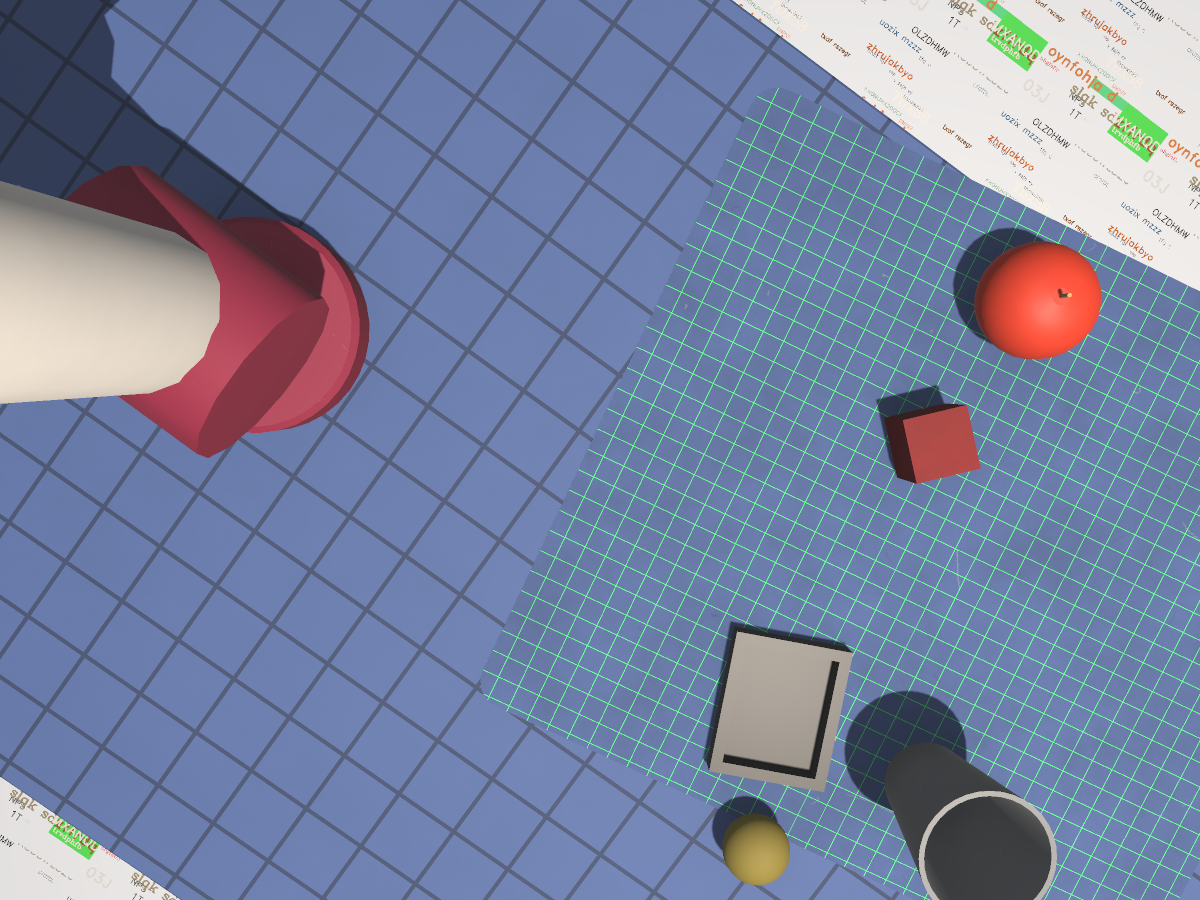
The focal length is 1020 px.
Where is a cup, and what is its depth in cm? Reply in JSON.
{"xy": [970, 833], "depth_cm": 63.7}
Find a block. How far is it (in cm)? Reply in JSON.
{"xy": [932, 443], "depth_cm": 61.3}
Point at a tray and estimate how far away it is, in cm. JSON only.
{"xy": [779, 709], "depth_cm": 66.1}
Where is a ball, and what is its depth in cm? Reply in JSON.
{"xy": [756, 849], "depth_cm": 62.8}
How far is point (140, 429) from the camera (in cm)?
65.0
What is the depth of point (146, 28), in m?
0.633
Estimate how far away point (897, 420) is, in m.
0.623
